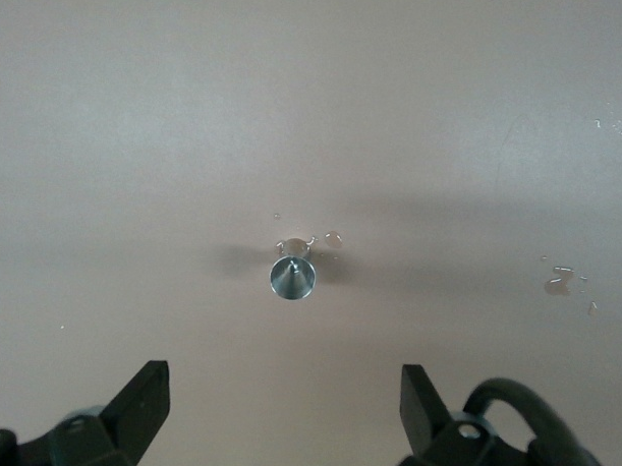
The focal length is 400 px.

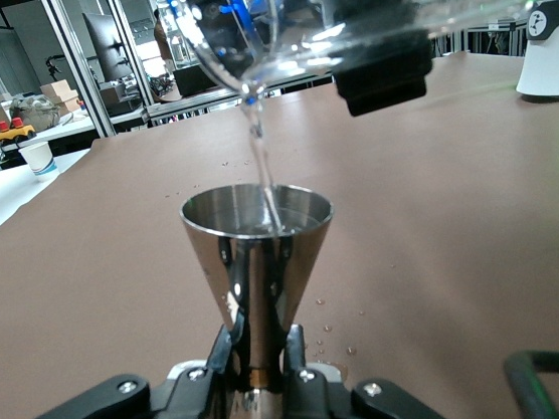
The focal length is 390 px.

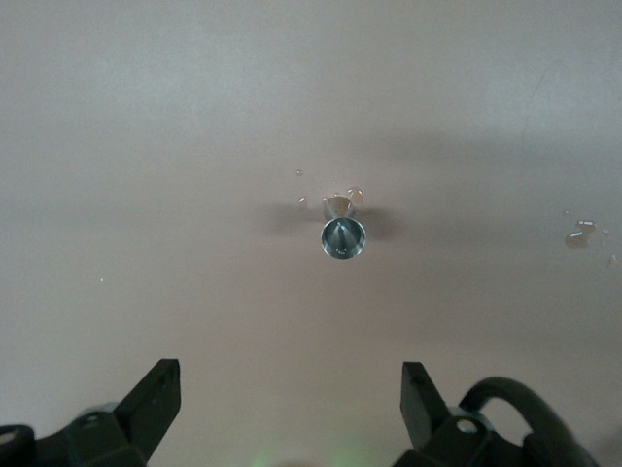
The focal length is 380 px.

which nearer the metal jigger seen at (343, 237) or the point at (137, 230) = metal jigger seen at (343, 237)
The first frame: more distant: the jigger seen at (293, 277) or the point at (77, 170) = point at (77, 170)
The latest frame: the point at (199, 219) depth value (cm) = 52
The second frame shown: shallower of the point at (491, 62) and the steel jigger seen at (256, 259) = steel jigger seen at (256, 259)
